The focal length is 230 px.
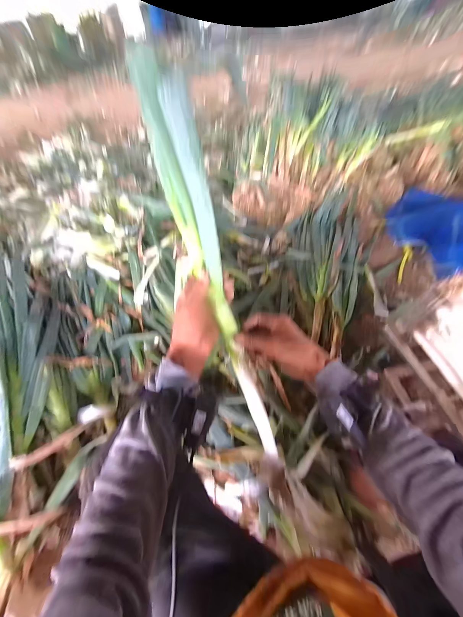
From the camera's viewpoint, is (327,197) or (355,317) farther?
(327,197)

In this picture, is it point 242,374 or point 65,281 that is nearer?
point 242,374

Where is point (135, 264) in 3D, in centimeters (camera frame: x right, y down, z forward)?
(-44.0, -20.0, 104.4)

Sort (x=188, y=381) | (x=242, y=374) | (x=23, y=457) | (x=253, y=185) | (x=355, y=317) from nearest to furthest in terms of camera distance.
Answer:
(x=188, y=381), (x=242, y=374), (x=23, y=457), (x=355, y=317), (x=253, y=185)

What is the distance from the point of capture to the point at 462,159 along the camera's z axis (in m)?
1.309

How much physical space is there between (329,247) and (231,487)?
1.049 m

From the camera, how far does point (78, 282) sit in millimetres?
1005

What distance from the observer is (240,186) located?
130.8cm

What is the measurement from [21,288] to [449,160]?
227.0 centimetres

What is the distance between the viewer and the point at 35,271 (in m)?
1.046

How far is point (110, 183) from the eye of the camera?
1315 mm

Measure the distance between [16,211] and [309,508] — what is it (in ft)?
7.144

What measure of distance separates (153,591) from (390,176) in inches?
67.23

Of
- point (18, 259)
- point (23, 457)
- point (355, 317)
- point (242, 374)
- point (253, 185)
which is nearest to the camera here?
point (242, 374)

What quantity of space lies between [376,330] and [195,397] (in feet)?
2.745

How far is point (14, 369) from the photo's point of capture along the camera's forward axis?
2.286 feet

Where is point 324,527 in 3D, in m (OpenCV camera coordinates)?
(0.214, 0.508, 0.527)

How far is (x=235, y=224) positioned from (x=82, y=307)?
0.855 meters

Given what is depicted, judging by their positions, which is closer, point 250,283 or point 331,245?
point 250,283

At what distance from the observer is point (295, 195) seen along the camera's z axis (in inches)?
47.10

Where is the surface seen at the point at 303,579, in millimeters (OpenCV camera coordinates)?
(106, 396, 332)

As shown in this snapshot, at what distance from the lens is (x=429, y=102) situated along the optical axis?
1.396m

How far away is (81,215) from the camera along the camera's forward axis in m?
1.119
